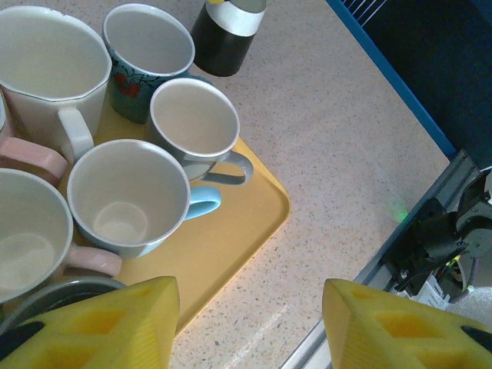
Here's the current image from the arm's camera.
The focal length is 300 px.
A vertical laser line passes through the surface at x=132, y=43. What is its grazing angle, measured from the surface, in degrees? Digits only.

20

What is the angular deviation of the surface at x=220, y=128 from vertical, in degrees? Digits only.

31

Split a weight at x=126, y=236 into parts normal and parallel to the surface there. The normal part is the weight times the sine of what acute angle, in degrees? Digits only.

87

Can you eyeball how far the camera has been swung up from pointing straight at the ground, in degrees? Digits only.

35

